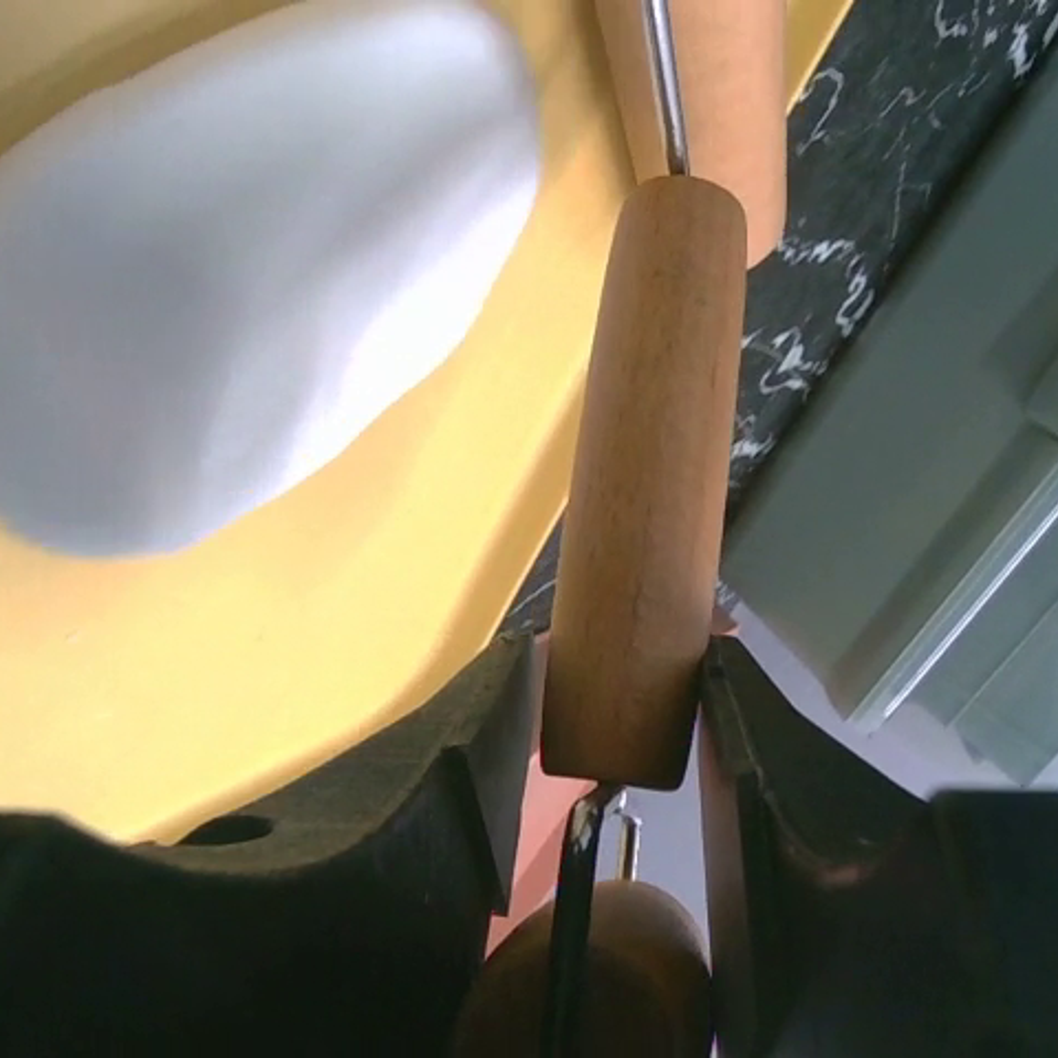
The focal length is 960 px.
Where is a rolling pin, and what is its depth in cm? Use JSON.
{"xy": [642, 534], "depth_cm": 13.2}
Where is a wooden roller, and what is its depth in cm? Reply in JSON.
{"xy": [715, 67], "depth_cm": 15.6}
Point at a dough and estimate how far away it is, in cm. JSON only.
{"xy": [214, 265], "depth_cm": 13.1}
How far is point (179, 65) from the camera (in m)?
0.110
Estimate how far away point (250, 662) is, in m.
0.209
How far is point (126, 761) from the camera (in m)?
0.195
